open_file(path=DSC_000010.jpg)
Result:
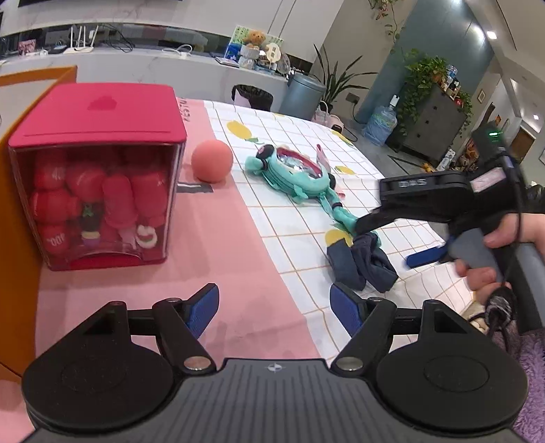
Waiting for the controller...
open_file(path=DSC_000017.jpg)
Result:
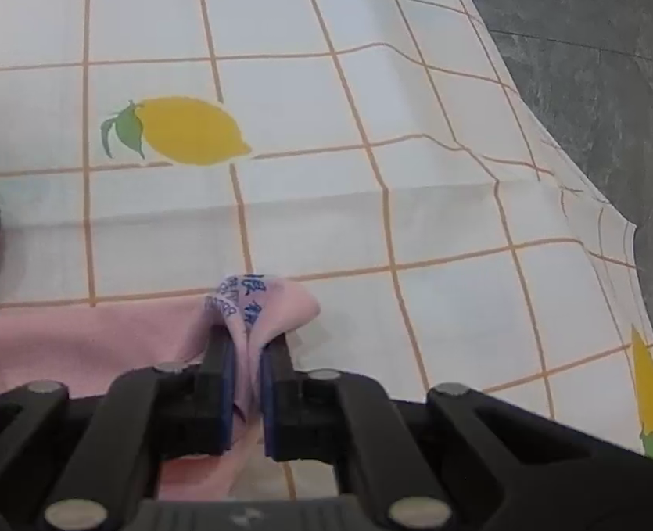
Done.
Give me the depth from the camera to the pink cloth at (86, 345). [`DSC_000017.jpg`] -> Around 15.2 centimeters.
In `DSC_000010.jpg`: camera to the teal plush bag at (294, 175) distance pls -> Somewhere near 34.4 centimeters.
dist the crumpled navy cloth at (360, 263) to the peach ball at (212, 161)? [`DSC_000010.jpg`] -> About 20.3 centimeters, straight-line.
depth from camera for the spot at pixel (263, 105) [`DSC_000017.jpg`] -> It's roughly 21.1 centimeters from the lens.
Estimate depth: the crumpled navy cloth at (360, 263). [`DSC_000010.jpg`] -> It's 26.1 centimeters away.
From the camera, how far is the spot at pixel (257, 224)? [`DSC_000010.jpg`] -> Close to 29.3 centimeters.
